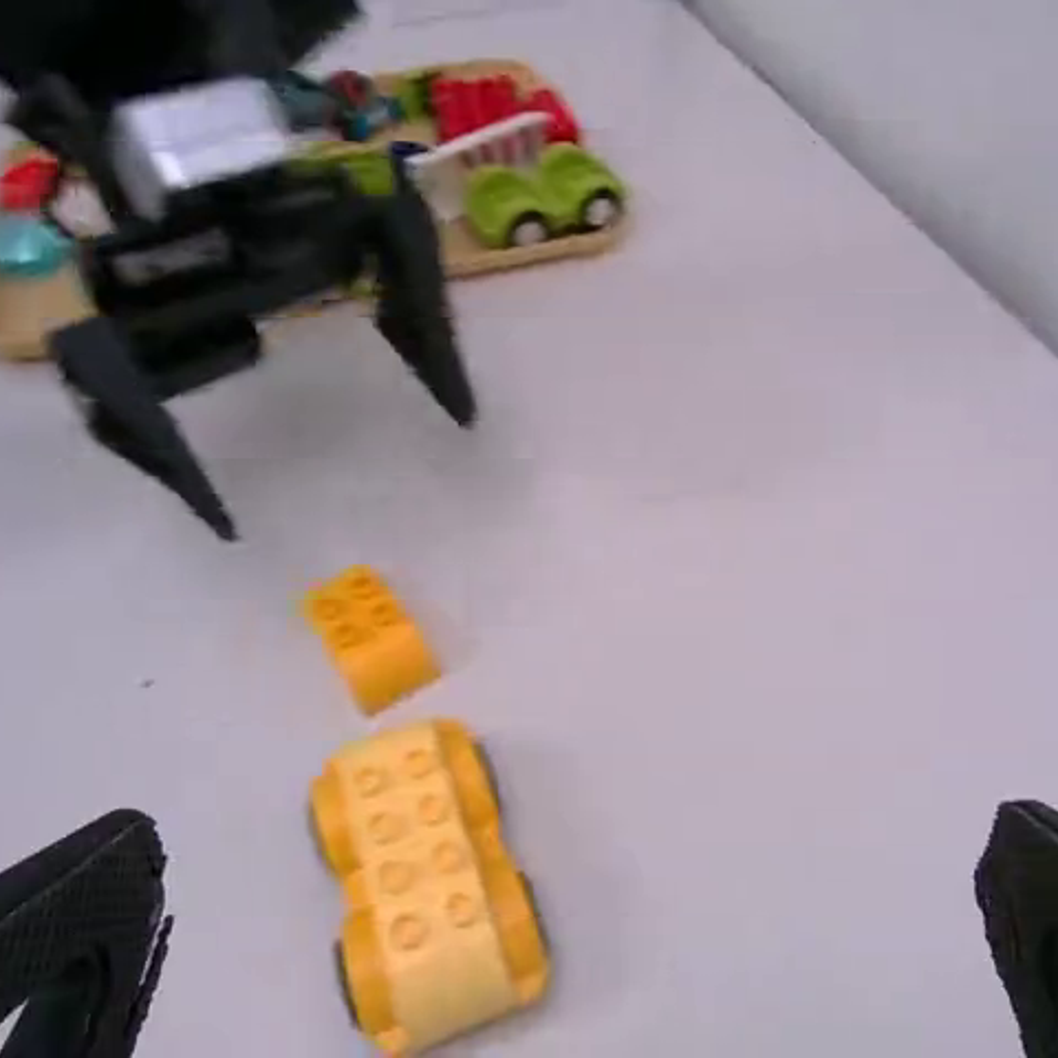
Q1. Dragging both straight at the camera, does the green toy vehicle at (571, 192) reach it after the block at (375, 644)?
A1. Yes

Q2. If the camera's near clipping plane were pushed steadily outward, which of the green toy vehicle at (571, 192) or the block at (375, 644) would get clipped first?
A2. The block

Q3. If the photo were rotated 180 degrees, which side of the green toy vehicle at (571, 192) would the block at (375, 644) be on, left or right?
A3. Right

